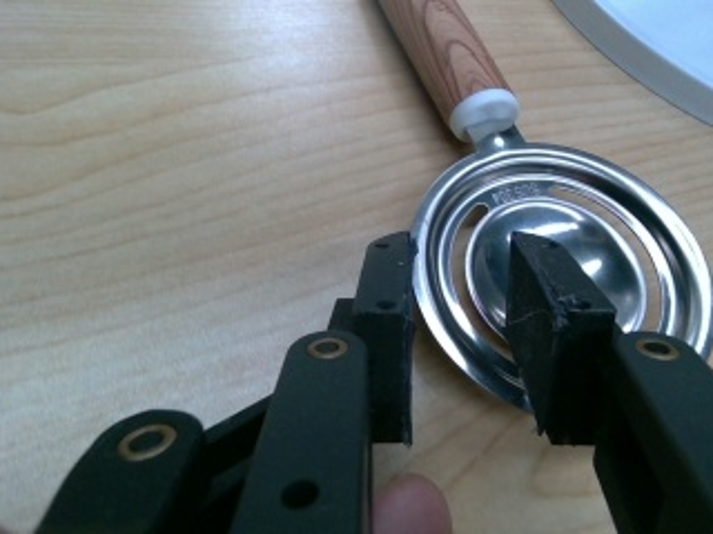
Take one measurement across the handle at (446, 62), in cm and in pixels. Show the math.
True size ≈ 2.0 cm
Edges: (421, 77), (481, 42)
Apparent size = sqrt((481 - 421)^2 + (77 - 42)^2) = 69 px
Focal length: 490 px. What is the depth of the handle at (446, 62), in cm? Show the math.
Depth = focal length * true size / apparent size = 490 * 2.0 / 69 = 14.2 cm
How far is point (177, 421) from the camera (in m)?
0.059
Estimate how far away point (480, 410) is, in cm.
10.7
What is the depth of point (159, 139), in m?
0.119
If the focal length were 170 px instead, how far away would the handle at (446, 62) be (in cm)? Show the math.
Depth = focal length * true size / apparent size = 170 * 2.0 / 69 = 4.9 cm
